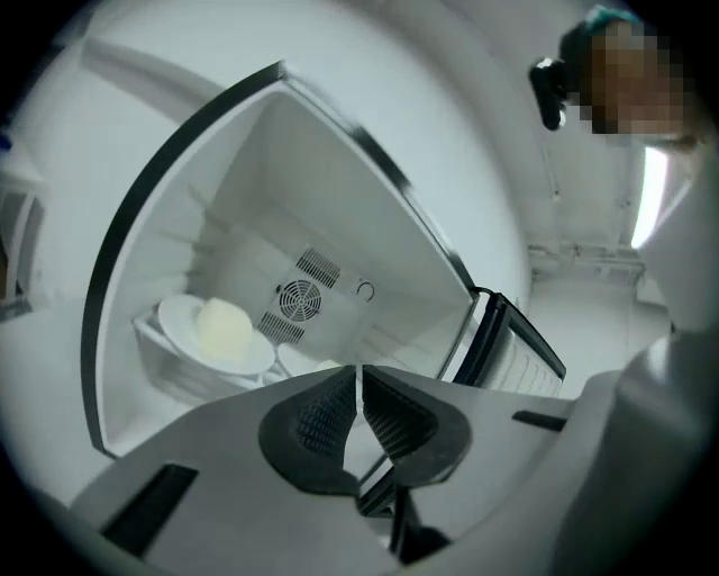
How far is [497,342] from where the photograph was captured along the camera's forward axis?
20.3 centimetres

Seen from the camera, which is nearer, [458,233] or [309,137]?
[309,137]

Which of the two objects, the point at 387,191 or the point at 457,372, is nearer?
the point at 387,191

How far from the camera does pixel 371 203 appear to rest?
0.174m

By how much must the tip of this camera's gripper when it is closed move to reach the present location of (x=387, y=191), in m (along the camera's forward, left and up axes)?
(0.039, -0.020, 0.142)

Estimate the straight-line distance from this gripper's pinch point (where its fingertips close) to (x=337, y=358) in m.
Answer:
0.302

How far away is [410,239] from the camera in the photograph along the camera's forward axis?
0.196 m

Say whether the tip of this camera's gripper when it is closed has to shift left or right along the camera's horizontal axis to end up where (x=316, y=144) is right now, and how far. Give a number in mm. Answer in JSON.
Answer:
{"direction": "left", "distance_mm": 46}

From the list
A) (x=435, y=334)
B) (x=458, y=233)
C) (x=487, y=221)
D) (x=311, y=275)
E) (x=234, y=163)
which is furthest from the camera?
(x=487, y=221)

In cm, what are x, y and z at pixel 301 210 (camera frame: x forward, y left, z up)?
(28.0, 10.0, 13.2)

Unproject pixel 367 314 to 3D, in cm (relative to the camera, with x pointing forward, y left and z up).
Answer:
(40.2, -2.4, -7.1)

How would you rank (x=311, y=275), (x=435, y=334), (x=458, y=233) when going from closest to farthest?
(x=435, y=334) < (x=311, y=275) < (x=458, y=233)

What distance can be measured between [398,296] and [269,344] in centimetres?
27.7

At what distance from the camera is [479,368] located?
0.651 feet

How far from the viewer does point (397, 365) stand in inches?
11.29

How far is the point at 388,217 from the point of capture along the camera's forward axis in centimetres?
18.2

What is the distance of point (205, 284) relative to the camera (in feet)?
0.754

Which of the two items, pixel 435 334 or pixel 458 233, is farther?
pixel 458 233

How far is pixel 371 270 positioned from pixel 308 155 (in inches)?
10.27

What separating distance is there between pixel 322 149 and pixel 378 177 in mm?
58

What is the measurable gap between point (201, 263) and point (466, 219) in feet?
3.809

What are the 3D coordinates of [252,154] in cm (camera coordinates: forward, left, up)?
(13.4, 11.0, 13.6)

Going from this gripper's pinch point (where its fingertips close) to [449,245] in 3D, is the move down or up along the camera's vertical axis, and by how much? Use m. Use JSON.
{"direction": "up", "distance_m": 0.103}

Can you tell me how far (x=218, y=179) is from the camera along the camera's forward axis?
0.116m

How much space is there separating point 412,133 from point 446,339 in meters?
0.910

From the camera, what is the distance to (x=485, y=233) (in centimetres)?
99.5

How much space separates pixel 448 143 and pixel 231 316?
4.100 ft
